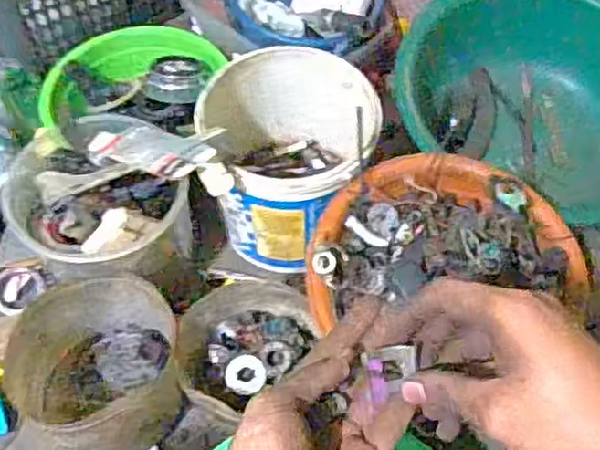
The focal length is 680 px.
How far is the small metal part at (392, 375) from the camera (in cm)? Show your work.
Edges: (362, 365), (418, 353)
True size ≈ 3.2 cm
Size in pixels = √((418 − 362)² + (365 − 353)²) = 57 px
Depth = focal length × true size / size in pixels = 680 × 3.2 / 57 = 38.2 cm
